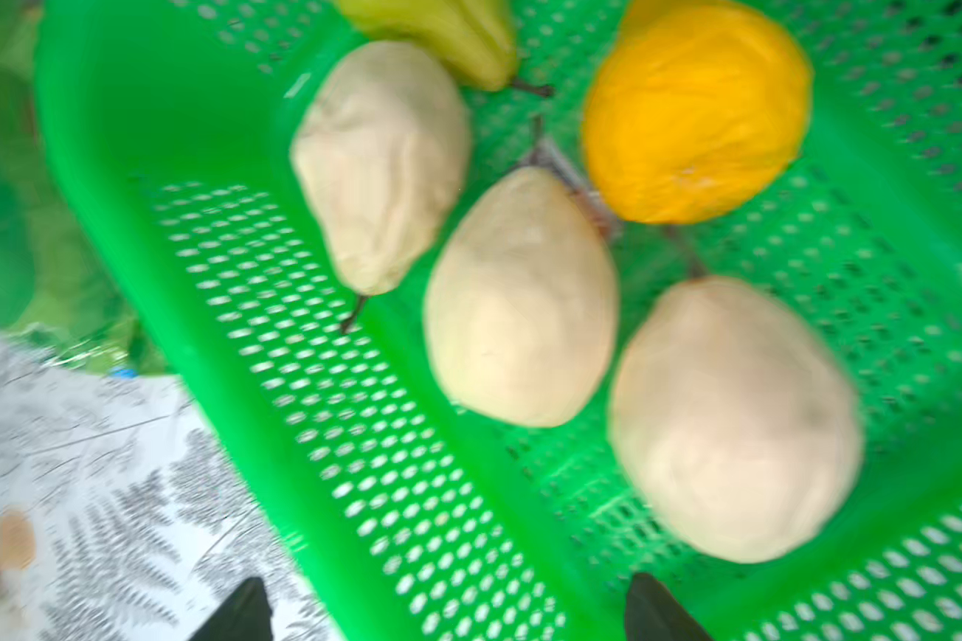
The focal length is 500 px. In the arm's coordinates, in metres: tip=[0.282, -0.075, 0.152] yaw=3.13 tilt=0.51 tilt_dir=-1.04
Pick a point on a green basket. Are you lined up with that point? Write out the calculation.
Green basket: at (943, 234)
Spot straight below the gripper: (529, 427)
Error right in the image ≈ 0.150 m
Error up in the image ≈ 0.079 m
Image right, in the arm's axes = (cos(yaw), sin(yaw)) = (cos(3.13), sin(3.13)) = (-1.000, 0.012)
Image up, in the arm's axes = (-sin(yaw), cos(yaw)) = (-0.012, -1.000)
Move = error right · image right + error up · image up = 0.150 · (-1.000, 0.012) + 0.079 · (-0.012, -1.000) = (-0.151, -0.077) m
Goal = tip + move = (0.282, -0.075) + (-0.151, -0.077) = (0.131, -0.152) m
Length of the move = √((-0.151)² + (-0.077)²) = 0.169 m
Lined up (within 0.02 m)? 0.169 ≥ 0.02, so no
